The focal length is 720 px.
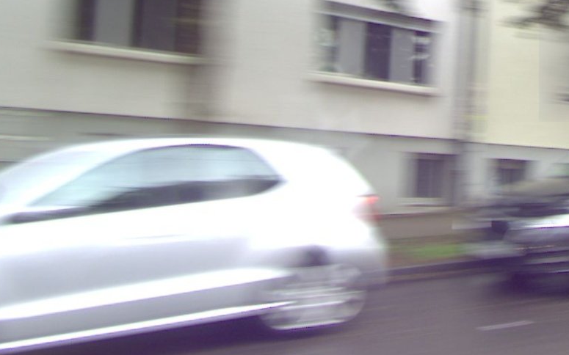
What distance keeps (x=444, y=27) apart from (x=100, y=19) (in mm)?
6153

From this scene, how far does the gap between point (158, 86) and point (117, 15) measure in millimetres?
1159

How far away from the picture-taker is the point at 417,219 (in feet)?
38.9

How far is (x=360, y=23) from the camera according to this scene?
13344 millimetres

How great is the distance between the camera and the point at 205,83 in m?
7.97

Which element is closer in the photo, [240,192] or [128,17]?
[240,192]

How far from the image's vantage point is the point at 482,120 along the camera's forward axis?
13828mm

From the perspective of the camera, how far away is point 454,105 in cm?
1378

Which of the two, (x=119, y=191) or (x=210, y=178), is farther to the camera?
(x=210, y=178)

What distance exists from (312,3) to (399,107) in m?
2.47

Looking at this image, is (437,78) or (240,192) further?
(437,78)

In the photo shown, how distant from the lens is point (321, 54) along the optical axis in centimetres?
1322

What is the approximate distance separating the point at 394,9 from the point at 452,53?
3449 millimetres

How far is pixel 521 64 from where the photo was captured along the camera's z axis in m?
14.0

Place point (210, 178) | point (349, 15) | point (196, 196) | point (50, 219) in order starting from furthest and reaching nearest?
point (349, 15), point (210, 178), point (196, 196), point (50, 219)

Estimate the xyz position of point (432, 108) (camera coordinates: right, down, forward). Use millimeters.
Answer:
(2805, -1241, 13614)

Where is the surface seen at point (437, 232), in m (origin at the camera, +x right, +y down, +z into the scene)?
(2.17, 0.77, 10.23)

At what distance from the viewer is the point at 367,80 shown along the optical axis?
12970 millimetres

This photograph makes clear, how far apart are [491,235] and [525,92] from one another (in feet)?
27.0

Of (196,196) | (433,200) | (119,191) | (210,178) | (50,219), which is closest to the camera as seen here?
(50,219)

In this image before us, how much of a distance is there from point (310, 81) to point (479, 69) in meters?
3.58

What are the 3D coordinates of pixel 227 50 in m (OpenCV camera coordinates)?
(-0.88, -1.97, 11.99)

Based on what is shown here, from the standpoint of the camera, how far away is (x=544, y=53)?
1404 cm
